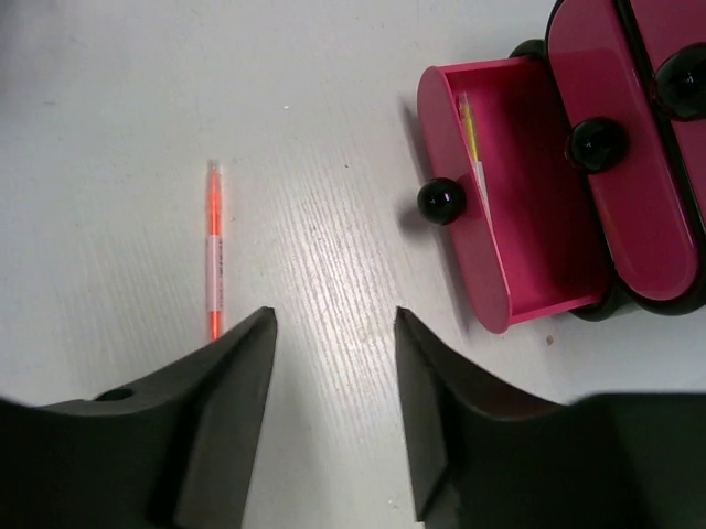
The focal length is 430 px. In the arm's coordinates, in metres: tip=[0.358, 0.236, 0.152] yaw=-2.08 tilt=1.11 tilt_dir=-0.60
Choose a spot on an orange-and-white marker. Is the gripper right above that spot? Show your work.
Orange-and-white marker: pixel (214, 241)
Going straight down, the gripper lands at: (303, 340)
Error right in the picture ~ -0.061 m
Error up in the picture ~ 0.061 m
Picture right, in the arm's axes = (cos(yaw), sin(yaw)) = (cos(-2.08), sin(-2.08)) = (-0.487, -0.873)
Picture up, in the arm's axes = (-sin(yaw), cos(yaw)) = (0.873, -0.487)
Move = error right * picture right + error up * picture up = -0.061 * (-0.487, -0.873) + 0.061 * (0.873, -0.487) = (0.083, 0.024) m
Target = tip + move = (0.358, 0.236) + (0.083, 0.024) = (0.441, 0.260) m
Length of the move = sqrt(0.083**2 + 0.024**2) = 0.086 m
Lined up (within 0.02 m)? 0.086 >= 0.02, so no
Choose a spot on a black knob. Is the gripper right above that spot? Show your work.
Black knob: pixel (442, 197)
Going straight down, the gripper lands at: (303, 340)
Error right in the picture ~ 0.079 m
Error up in the picture ~ 0.086 m
Picture right, in the arm's axes = (cos(yaw), sin(yaw)) = (cos(-2.08), sin(-2.08)) = (-0.487, -0.873)
Picture up, in the arm's axes = (-sin(yaw), cos(yaw)) = (0.873, -0.487)
Move = error right * picture right + error up * picture up = 0.079 * (-0.487, -0.873) + 0.086 * (0.873, -0.487) = (0.037, -0.111) m
Target = tip + move = (0.358, 0.236) + (0.037, -0.111) = (0.395, 0.125) m
Length of the move = sqrt(0.037**2 + (-0.111)**2) = 0.117 m
Lined up (within 0.02 m)? 0.117 >= 0.02, so no
